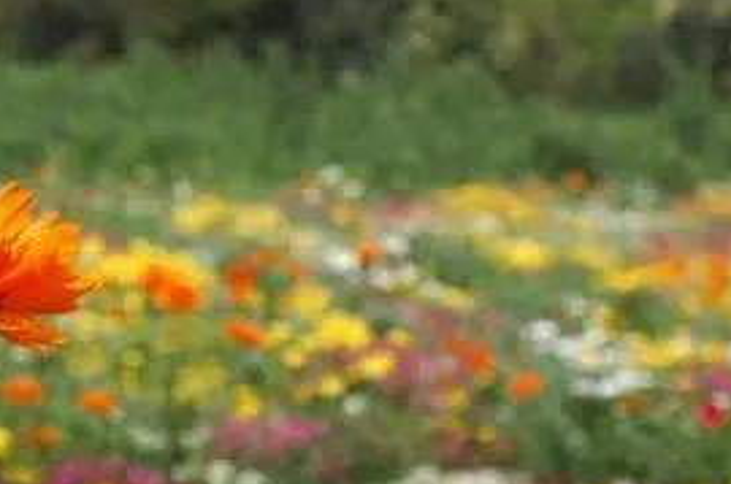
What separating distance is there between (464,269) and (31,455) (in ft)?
7.58

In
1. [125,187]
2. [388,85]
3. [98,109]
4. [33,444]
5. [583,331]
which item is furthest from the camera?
[388,85]

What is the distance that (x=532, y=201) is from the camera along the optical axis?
26.1ft

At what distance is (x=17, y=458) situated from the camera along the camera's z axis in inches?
131

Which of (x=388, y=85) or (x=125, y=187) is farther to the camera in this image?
(x=388, y=85)

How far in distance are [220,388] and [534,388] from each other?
1.91 ft

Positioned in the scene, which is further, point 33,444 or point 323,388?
point 323,388

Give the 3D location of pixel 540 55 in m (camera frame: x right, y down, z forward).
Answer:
(1.97, -2.11, 24.40)

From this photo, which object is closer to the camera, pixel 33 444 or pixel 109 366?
pixel 33 444

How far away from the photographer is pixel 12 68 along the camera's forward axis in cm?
961

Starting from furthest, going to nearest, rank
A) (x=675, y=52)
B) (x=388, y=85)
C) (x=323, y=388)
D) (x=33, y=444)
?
1. (x=675, y=52)
2. (x=388, y=85)
3. (x=323, y=388)
4. (x=33, y=444)

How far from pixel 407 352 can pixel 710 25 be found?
17.6 m

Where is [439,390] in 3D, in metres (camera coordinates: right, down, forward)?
(0.14, 0.28, 4.08)

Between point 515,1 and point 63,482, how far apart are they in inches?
904

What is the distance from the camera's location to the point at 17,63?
10.2m

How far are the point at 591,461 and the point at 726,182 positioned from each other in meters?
6.13

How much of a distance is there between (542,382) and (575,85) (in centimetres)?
1667

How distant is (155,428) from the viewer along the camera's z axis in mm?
3663

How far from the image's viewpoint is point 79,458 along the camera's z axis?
10.8ft

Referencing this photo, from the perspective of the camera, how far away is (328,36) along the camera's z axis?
675 inches

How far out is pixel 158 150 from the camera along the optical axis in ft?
25.7

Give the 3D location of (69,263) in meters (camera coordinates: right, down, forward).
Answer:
(-0.12, 0.01, 0.88)

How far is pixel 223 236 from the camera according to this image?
5.80 metres
